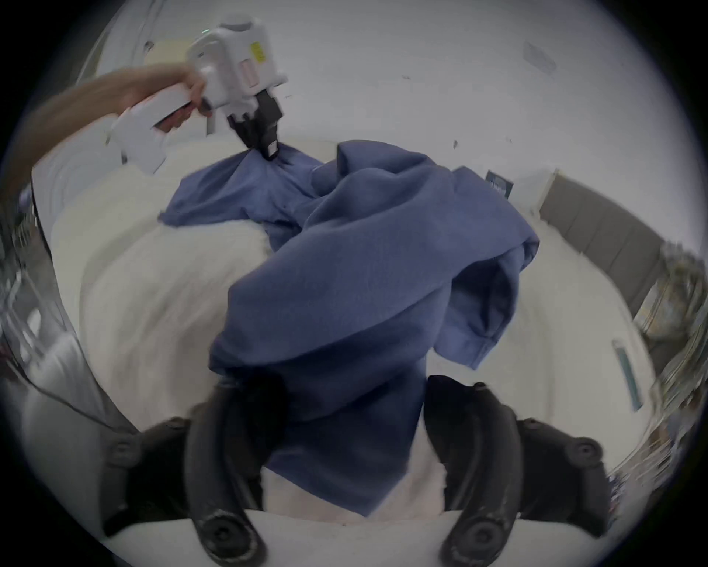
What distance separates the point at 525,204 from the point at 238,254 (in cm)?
138.1

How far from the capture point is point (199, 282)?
0.134m

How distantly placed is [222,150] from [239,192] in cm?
46.5

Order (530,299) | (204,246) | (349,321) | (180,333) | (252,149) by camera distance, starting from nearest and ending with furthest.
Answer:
(349,321), (180,333), (204,246), (530,299), (252,149)

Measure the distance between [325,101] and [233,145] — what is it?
67.7 cm

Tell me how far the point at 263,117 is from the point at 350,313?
10.78 inches

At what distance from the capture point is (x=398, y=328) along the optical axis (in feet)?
0.282

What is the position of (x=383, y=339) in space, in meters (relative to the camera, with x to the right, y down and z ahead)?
(0.013, 0.024, 0.086)

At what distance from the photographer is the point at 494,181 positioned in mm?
890

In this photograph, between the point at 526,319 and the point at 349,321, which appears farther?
the point at 526,319

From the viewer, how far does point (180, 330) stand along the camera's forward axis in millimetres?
104

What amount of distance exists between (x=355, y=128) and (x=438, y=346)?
3.871 feet

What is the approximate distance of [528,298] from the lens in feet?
0.655

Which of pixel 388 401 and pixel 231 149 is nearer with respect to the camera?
pixel 388 401

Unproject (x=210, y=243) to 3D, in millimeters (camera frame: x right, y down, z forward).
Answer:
(-136, -39, 168)

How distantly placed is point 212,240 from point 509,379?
283 mm

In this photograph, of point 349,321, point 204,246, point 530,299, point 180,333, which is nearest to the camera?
point 349,321

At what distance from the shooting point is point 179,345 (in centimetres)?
9.7

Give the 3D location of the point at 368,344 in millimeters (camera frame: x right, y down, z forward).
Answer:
(6, 26, 86)

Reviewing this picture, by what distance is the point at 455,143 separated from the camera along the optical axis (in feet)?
2.770

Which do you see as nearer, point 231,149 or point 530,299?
point 530,299

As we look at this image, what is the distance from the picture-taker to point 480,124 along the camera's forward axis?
735 mm

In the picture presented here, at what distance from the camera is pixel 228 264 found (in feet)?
0.502
